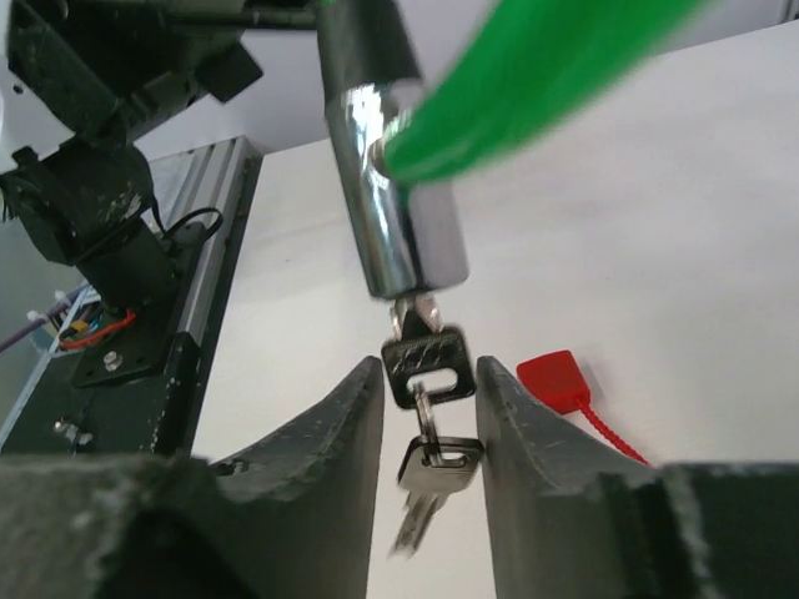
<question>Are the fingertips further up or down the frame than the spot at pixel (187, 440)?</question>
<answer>Up.</answer>
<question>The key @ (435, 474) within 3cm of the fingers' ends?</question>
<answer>No.</answer>
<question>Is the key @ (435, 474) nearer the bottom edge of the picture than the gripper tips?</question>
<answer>Yes.</answer>
